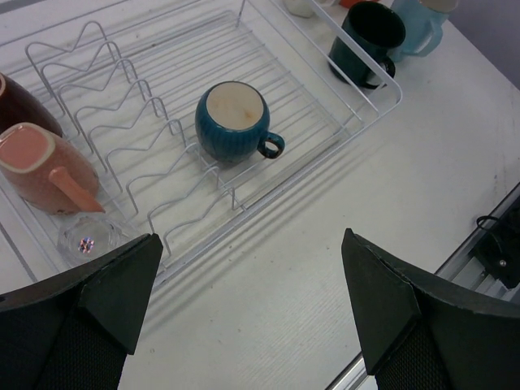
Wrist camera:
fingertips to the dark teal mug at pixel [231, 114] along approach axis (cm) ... 21.0
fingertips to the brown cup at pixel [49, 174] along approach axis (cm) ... 11.3
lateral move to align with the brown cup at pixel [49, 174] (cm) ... left 17.4
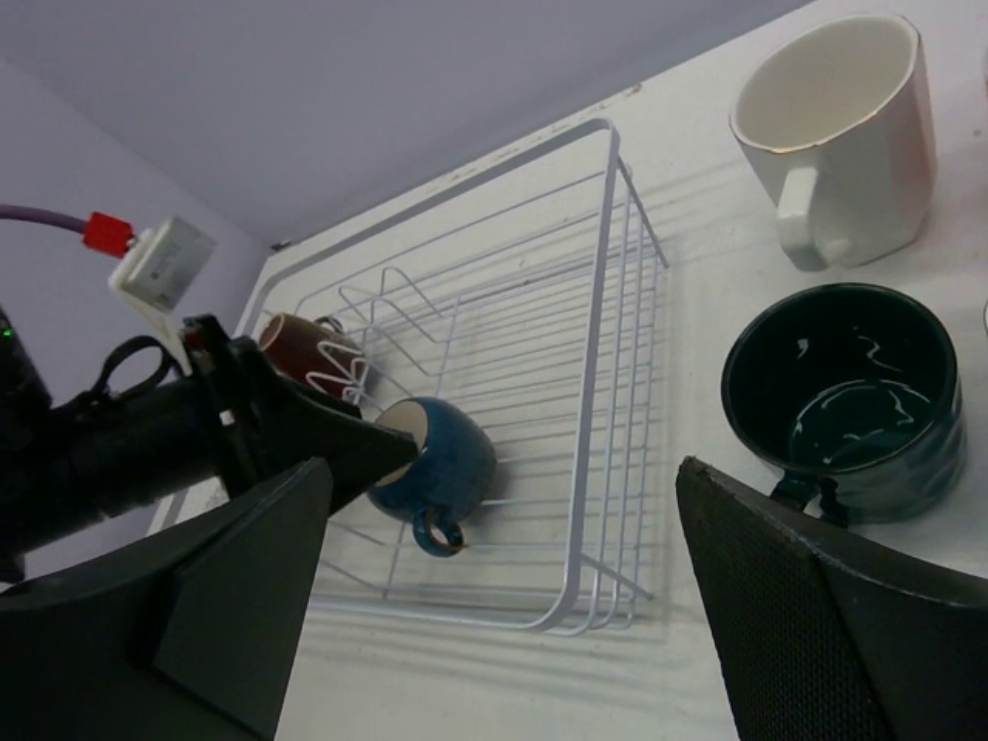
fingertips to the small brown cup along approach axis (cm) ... 28.7
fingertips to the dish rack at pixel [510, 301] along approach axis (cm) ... 31.4
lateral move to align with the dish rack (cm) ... right 0.4
